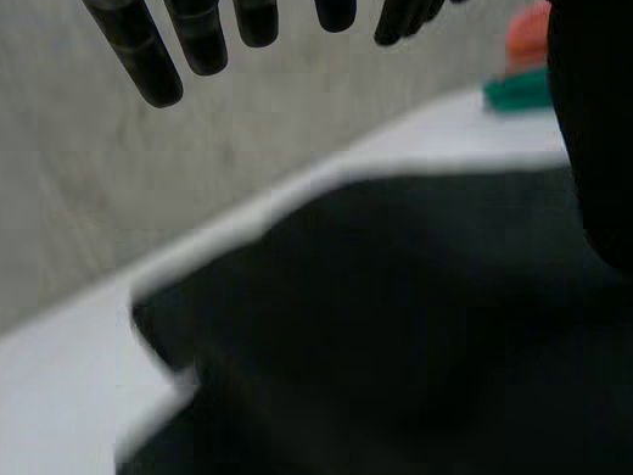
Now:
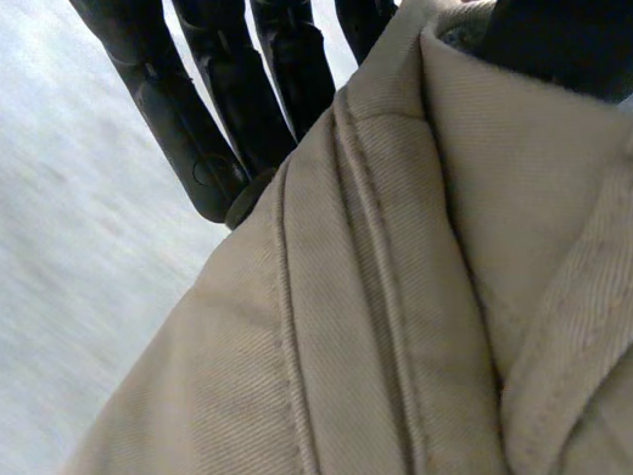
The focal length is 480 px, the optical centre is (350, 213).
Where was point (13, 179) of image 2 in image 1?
out of view
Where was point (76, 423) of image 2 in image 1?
[24, 140]
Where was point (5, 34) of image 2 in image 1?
out of view
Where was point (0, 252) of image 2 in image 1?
out of view
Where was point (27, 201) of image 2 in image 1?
out of view
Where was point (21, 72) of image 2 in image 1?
out of view
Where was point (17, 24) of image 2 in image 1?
out of view
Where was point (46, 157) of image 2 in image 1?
out of view
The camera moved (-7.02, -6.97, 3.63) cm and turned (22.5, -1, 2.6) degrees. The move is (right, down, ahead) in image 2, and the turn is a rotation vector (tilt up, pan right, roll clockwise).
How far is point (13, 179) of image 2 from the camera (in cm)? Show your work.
Same point in image 1: out of view, so can't triangulate
Depth: about 50.0 cm
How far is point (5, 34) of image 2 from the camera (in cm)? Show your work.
Same point in image 1: out of view, so can't triangulate
Depth: about 53.2 cm
